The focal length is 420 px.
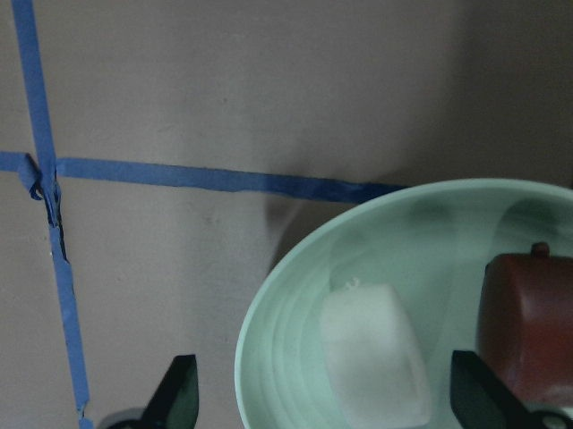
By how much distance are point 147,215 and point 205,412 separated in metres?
0.121

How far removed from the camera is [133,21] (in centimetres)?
17.3

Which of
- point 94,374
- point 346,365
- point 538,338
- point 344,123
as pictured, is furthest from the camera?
point 94,374

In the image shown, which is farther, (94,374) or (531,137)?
(94,374)

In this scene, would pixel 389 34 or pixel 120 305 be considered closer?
pixel 389 34

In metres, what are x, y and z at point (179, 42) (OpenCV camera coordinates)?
(-0.045, -0.072, 0.173)

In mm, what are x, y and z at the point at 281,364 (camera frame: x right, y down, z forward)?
(-4, 73, 205)

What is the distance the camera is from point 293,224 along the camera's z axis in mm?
192

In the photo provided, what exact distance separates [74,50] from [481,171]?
0.181 metres

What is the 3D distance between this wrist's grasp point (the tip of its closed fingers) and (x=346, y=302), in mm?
39

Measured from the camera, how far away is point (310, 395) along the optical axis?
0.213 meters

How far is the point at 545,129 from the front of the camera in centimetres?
16.3

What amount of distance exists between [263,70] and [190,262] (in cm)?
9.9

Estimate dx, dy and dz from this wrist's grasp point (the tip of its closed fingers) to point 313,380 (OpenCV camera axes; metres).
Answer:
(0.000, 0.026, 0.050)

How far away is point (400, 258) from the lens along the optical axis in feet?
0.603

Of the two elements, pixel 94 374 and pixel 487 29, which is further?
pixel 94 374

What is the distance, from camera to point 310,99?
173 mm

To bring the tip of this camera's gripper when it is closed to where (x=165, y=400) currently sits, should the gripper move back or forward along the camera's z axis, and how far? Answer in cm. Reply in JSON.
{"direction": "back", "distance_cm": 4.5}

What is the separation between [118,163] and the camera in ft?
0.640

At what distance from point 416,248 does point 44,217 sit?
7.21 inches

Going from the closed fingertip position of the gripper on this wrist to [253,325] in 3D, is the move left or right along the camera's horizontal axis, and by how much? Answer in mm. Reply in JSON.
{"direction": "left", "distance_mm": 28}

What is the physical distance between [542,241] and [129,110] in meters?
0.185

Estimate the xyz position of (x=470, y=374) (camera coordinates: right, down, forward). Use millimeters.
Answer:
(57, 50, 131)

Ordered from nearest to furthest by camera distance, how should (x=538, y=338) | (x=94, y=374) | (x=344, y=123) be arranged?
(x=538, y=338), (x=344, y=123), (x=94, y=374)

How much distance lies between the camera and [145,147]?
0.191m

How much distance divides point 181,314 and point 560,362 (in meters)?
0.169

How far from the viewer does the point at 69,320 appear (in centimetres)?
23.1
